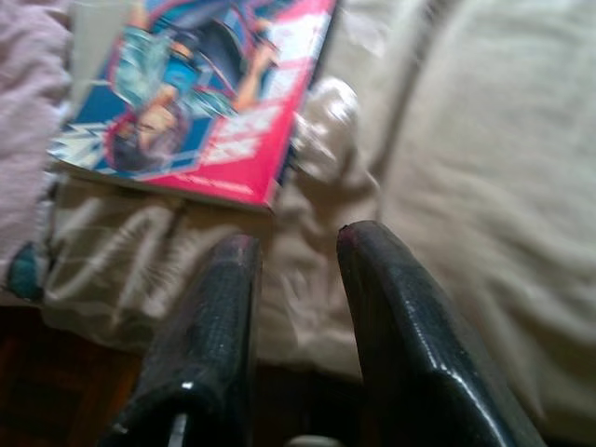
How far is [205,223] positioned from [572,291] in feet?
0.650

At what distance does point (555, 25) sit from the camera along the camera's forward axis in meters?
0.247

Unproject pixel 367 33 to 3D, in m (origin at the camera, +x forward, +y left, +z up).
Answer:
(0.252, -0.048, 0.128)

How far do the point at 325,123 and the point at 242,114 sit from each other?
0.053 m

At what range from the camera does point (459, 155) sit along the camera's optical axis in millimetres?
217

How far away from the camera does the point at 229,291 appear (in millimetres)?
65

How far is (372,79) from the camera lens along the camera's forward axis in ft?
0.773

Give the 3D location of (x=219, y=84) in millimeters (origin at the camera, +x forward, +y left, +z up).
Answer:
(233, 49, 86)

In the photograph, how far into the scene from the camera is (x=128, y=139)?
0.732ft

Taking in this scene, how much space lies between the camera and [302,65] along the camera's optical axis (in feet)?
0.762

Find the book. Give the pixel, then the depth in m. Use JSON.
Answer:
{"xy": [206, 84], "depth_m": 0.234}

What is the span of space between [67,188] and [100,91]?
0.066 m

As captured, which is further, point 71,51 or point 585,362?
point 71,51

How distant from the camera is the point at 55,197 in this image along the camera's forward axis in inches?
8.88

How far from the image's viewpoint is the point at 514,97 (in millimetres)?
229

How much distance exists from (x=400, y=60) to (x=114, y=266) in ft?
0.731

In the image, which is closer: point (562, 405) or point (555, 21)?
point (562, 405)

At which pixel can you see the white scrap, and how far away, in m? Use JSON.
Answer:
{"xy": [326, 122], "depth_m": 0.202}
